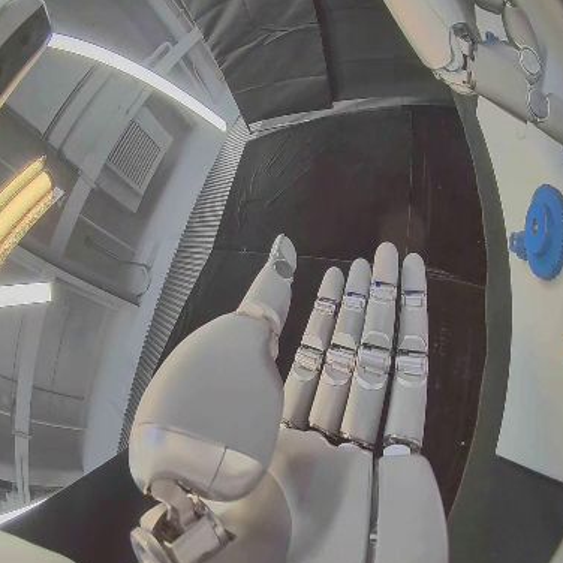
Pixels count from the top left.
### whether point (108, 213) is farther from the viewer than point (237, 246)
yes

